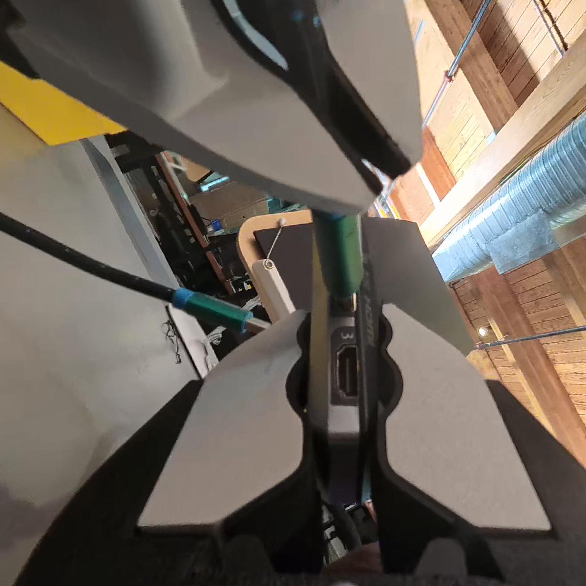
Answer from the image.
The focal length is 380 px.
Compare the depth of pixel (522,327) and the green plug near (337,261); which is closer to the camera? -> That's the green plug near (337,261).
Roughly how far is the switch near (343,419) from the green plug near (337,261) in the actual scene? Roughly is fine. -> My estimate is 0.04 m.
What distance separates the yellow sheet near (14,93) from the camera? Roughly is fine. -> About 0.33 m from the camera.
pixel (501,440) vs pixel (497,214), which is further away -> Pixel (497,214) sits farther back.
